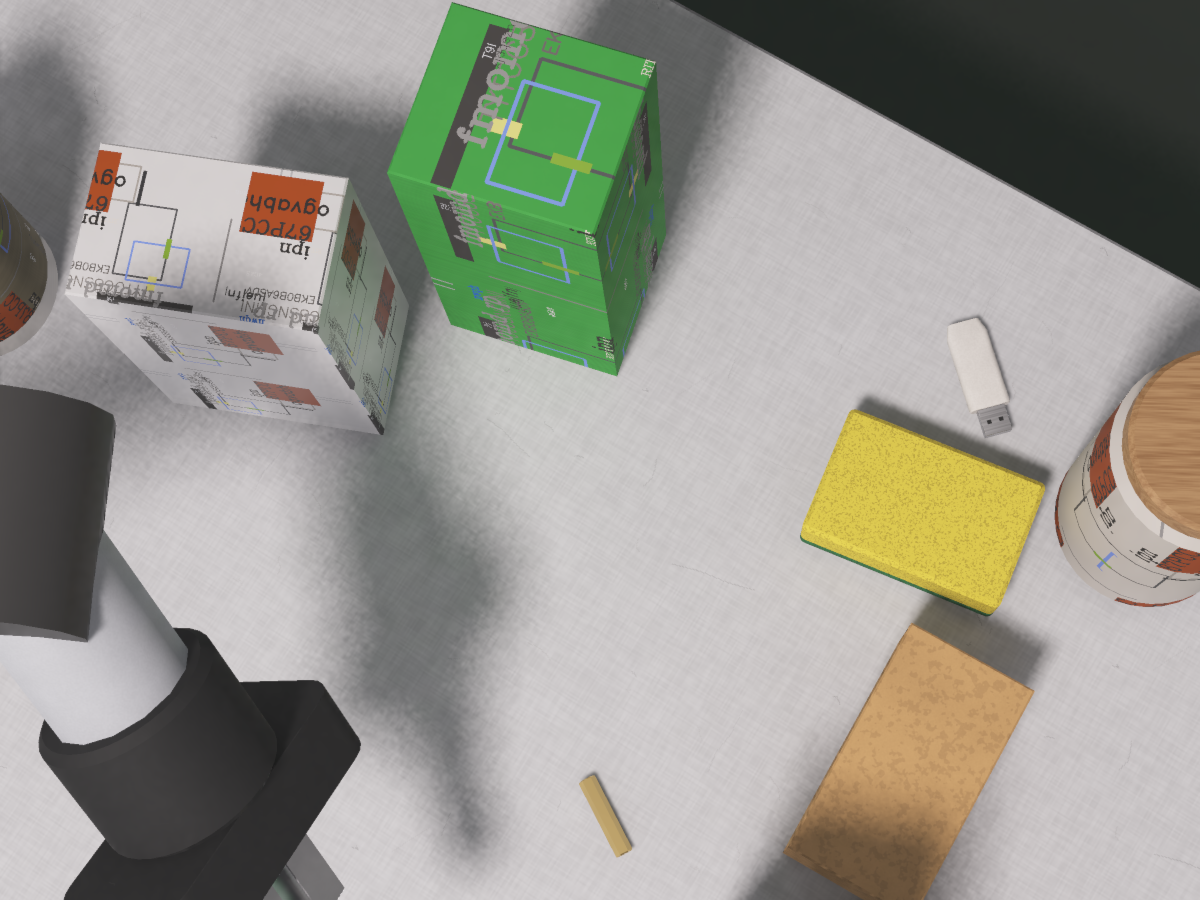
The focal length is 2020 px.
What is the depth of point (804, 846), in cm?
78.4
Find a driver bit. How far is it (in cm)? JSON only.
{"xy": [605, 816], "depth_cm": 84.0}
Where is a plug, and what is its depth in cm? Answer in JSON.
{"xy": [979, 375], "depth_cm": 87.5}
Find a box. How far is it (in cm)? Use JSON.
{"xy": [909, 770], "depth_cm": 78.9}
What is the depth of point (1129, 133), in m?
1.211
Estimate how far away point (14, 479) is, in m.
0.574
